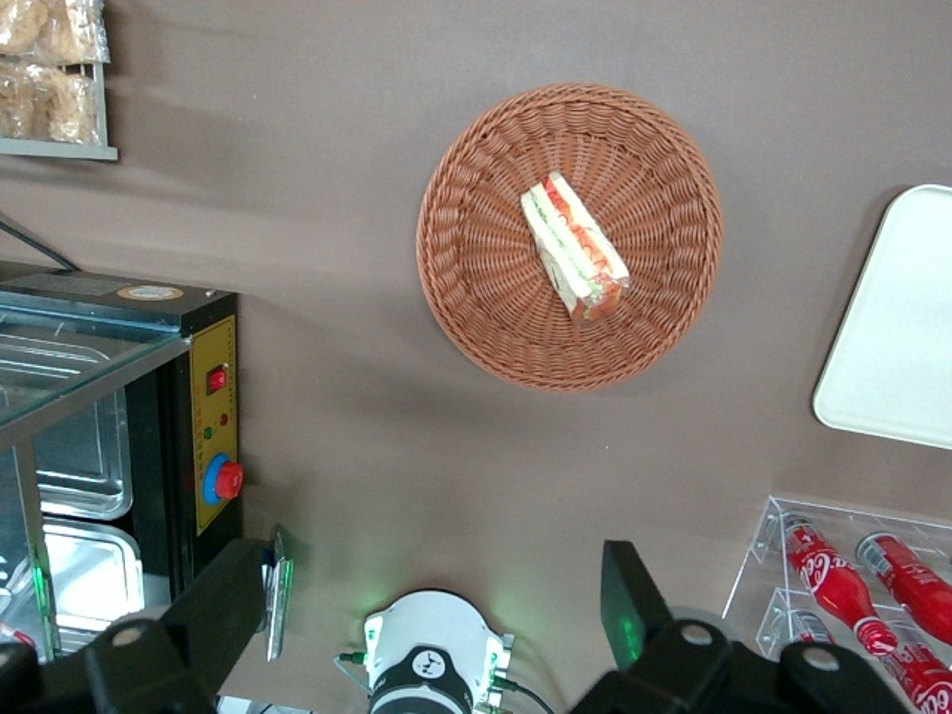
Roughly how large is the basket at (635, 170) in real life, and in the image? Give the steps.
Real span ≈ 29.1 cm
Edges: (539, 387), (599, 85)
Span in pixels = √((599 − 539)² + (387 − 85)²) = 308 px
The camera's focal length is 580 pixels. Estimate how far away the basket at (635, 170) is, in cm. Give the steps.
Distance from the camera = focal length × real span ÷ span in pixels = 580 × 29.1 ÷ 308 = 54.8 cm
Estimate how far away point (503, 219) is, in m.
0.595
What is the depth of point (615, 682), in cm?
8.6
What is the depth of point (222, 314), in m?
0.617
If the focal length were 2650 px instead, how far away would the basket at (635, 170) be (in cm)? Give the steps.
Distance from the camera = focal length × real span ÷ span in pixels = 2650 × 29.1 ÷ 308 = 250.4 cm
